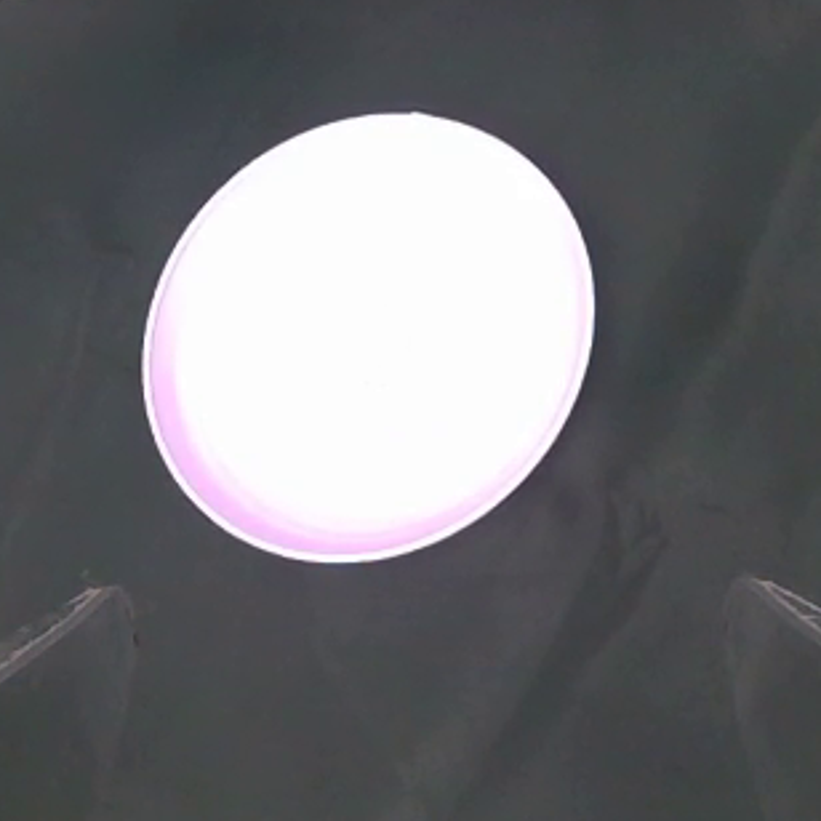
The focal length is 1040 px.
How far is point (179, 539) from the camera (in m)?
0.459
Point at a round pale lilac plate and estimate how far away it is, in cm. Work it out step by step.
Position in the image: (369, 347)
Edges: (147, 338), (590, 338)
Apparent span = 590 - 147 = 443 px
Actual span ≈ 19.5 cm
Distance from the camera = focal length * actual span / apparent span = 1040 * 19.5 / 443 = 45.8 cm
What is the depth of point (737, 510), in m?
0.393
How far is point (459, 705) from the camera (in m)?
0.405
